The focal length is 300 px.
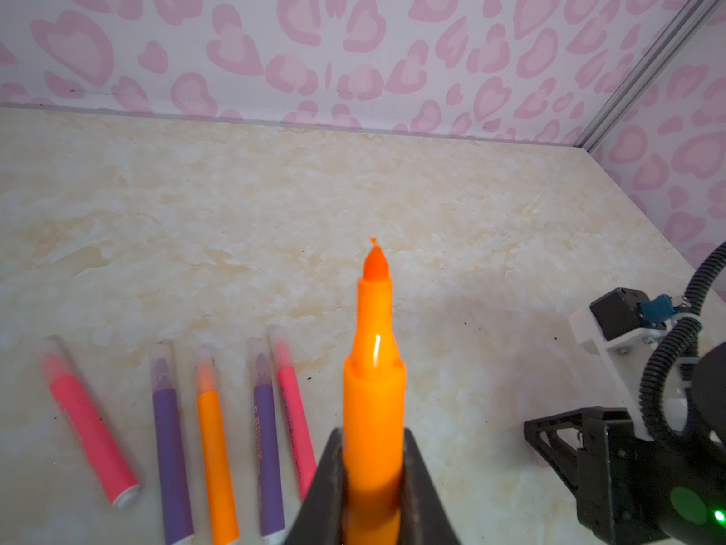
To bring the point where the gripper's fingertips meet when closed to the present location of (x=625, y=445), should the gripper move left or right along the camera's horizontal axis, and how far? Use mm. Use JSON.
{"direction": "right", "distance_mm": 162}

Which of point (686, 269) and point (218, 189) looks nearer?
point (218, 189)

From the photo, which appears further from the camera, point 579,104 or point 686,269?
point 579,104

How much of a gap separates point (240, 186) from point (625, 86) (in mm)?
748

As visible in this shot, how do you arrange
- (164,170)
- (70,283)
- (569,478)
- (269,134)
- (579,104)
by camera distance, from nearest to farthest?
1. (569,478)
2. (70,283)
3. (164,170)
4. (269,134)
5. (579,104)

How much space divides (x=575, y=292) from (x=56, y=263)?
0.579m

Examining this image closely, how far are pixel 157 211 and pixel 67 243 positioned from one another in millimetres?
79

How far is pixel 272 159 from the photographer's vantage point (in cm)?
42.1

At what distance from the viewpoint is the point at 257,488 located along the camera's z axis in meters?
0.223

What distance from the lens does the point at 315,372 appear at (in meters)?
0.278

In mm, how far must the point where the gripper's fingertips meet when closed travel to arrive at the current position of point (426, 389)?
212

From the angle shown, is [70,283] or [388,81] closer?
[70,283]

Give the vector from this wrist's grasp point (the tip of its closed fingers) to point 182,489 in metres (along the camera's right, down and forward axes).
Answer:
(-0.121, 0.084, 0.112)

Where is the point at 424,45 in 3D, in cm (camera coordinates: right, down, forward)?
(9.3, -32.3, 46.2)

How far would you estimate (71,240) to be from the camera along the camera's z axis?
297 mm

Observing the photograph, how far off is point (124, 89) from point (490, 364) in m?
0.565

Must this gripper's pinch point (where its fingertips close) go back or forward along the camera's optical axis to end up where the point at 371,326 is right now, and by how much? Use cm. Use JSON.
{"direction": "back", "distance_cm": 2.6}

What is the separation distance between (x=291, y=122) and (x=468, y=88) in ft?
1.024

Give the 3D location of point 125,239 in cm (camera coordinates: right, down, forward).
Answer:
(-23.7, -3.1, 30.9)

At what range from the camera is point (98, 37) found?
37.1 centimetres

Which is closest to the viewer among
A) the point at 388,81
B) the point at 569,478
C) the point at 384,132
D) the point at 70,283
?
the point at 569,478

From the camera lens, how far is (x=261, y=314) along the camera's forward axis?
0.297 metres

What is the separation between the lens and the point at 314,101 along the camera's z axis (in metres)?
0.488

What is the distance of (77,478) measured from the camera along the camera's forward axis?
205 millimetres

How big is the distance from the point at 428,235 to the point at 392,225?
5.0 cm

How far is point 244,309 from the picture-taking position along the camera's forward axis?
0.296 meters

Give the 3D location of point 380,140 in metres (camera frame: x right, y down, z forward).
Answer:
(0.028, -0.203, 0.502)
